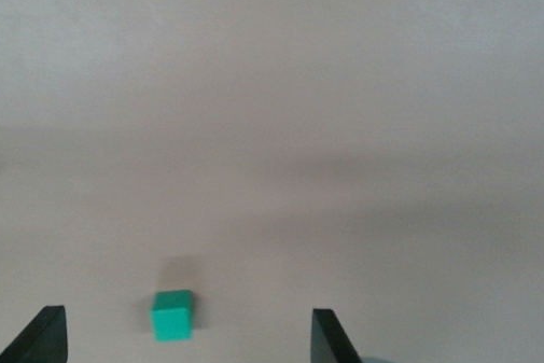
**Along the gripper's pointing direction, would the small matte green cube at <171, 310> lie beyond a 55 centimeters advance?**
no

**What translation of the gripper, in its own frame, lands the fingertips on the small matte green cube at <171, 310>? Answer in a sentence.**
The fingertips will meet the small matte green cube at <171, 310> after a gripper-frame move of 0.052 meters to the left, 0.176 meters down and 0.374 meters forward.

